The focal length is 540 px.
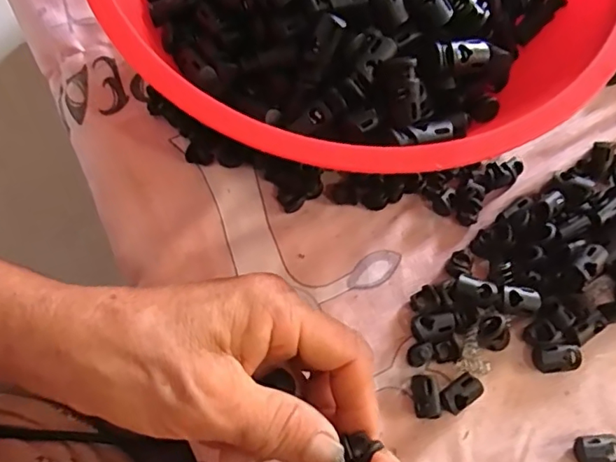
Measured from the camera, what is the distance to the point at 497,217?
285 millimetres

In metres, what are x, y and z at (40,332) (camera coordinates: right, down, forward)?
(-0.090, 0.034, 0.180)

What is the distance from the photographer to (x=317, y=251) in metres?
0.278

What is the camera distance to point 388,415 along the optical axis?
0.257m

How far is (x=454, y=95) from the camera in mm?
242

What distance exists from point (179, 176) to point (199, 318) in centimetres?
11.8

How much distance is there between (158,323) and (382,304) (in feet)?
0.422

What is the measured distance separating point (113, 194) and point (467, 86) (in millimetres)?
185

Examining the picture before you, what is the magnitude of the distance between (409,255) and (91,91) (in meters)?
0.193

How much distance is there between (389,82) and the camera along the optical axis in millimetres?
226

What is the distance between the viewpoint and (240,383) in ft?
0.608

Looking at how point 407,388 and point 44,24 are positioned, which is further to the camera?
point 44,24

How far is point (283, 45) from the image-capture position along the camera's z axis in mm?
229

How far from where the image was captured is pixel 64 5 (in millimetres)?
304

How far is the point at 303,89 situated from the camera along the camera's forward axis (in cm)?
23.1

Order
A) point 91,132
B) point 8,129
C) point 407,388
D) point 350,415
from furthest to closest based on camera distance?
point 8,129 → point 91,132 → point 407,388 → point 350,415

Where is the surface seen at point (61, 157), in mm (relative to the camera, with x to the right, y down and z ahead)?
(-396, -118, 855)

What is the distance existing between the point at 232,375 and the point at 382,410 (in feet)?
0.334

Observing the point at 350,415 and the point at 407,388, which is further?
the point at 407,388

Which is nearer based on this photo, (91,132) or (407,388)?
(407,388)

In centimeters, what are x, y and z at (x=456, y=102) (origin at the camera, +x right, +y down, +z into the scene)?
(6.7, -5.8, 24.4)

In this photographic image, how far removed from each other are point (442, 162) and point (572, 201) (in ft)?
0.386

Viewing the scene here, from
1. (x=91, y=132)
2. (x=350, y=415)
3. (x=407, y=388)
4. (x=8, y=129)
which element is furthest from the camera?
(x=8, y=129)
